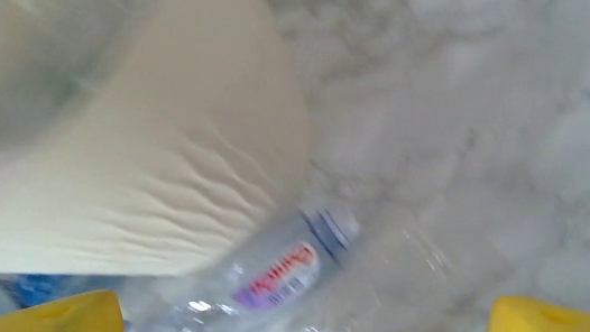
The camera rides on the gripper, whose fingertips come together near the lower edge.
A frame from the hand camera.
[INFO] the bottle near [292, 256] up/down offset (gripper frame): down: 11.6cm
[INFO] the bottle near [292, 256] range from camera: 29.3cm
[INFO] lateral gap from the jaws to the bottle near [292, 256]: left: 0.9cm
